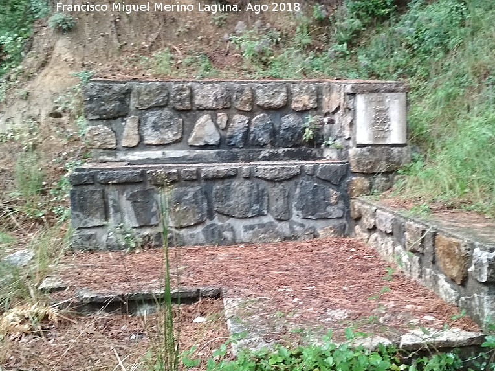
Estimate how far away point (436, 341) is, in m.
2.008
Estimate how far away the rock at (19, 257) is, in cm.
323.0
